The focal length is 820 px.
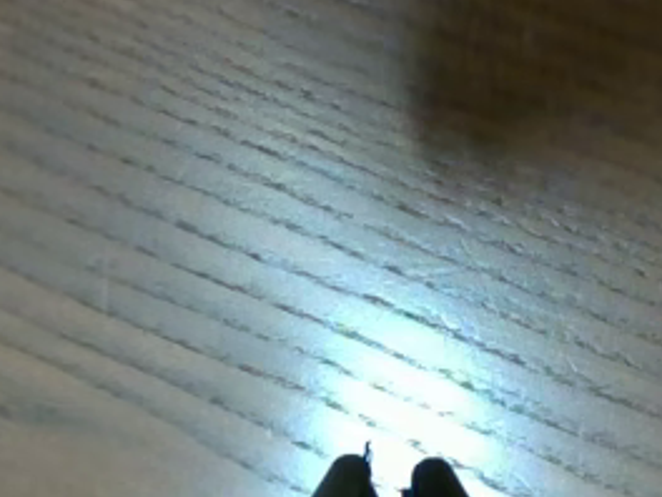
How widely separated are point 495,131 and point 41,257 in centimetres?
8.3

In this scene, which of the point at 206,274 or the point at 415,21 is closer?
the point at 415,21

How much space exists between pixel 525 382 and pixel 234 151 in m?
0.063

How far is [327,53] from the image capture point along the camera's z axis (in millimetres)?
127

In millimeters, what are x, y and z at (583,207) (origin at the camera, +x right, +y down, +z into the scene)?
(40, -7, 127)

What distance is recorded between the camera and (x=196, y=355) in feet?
0.490

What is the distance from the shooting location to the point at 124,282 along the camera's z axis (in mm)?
147

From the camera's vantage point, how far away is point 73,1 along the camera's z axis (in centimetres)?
13.2

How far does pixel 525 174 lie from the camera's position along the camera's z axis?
127mm

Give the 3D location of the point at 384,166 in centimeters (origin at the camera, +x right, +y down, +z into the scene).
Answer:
(0.9, -1.3, 13.1)

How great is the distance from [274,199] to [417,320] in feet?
0.103

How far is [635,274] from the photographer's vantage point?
0.422ft

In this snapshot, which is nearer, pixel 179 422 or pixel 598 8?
pixel 598 8

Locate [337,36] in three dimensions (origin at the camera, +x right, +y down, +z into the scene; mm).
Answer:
(1, -33, 126)

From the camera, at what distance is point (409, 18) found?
0.122 metres

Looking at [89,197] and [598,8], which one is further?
[89,197]

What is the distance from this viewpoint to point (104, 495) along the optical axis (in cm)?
16.4

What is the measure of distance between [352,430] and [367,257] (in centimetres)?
3.3

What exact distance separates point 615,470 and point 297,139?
0.080m

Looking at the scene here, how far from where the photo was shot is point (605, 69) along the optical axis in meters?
0.119

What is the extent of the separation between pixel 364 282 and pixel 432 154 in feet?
0.082
